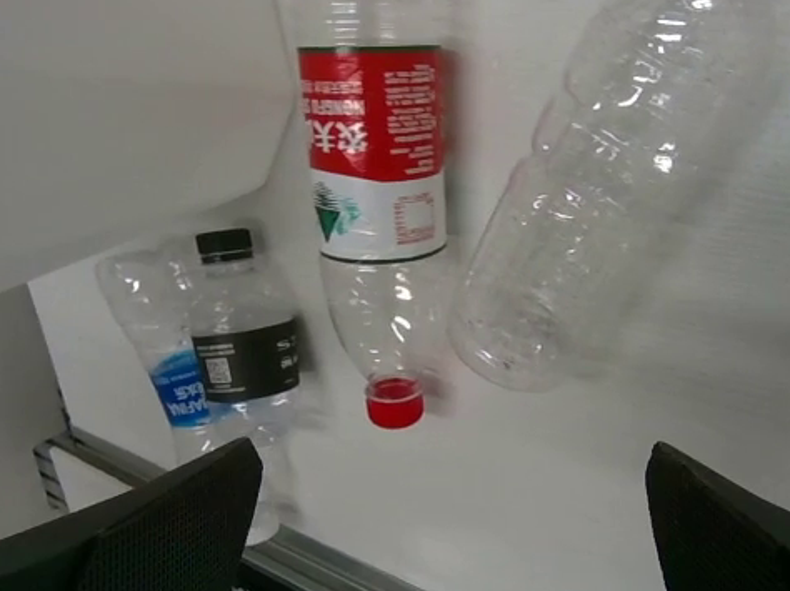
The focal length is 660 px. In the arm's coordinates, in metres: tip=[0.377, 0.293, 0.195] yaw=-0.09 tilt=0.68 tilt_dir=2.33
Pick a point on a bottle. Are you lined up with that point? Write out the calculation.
Bottle: pixel (647, 117)
Going straight down, the gripper lands at: (677, 263)
Offset right in the image: about -0.020 m
Offset up in the image: about 0.059 m
Image right, in the arm's axes = (cos(yaw), sin(yaw)) = (cos(-0.09), sin(-0.09)) = (0.996, -0.090)
Image up, in the arm's axes = (-sin(yaw), cos(yaw)) = (0.090, 0.996)
Move = offset right * image right + offset up * image up = -0.020 * (0.996, -0.090) + 0.059 * (0.090, 0.996) = (-0.015, 0.061) m
Goal = tip + move = (0.377, 0.293) + (-0.015, 0.061) = (0.362, 0.354) m
Length of the move = sqrt((-0.015)^2 + 0.061^2) = 0.063 m
Lined up (within 0.02 m)? 0.063 >= 0.02, so no
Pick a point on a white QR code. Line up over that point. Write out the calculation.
White QR code: pixel (220, 375)
Going straight down, the gripper lands at: (677, 263)
Offset right in the image: about -0.247 m
Offset up in the image: about -0.095 m
Image right, in the arm's axes = (cos(yaw), sin(yaw)) = (cos(-0.09), sin(-0.09)) = (0.996, -0.090)
Image up, in the arm's axes = (-sin(yaw), cos(yaw)) = (0.090, 0.996)
Move = offset right * image right + offset up * image up = -0.247 * (0.996, -0.090) + (-0.095) * (0.090, 0.996) = (-0.255, -0.072) m
Goal = tip + move = (0.377, 0.293) + (-0.255, -0.072) = (0.122, 0.221) m
Length of the move = sqrt((-0.255)^2 + (-0.072)^2) = 0.265 m
Lined up to begin with (within 0.02 m)? 0.265 >= 0.02, so no
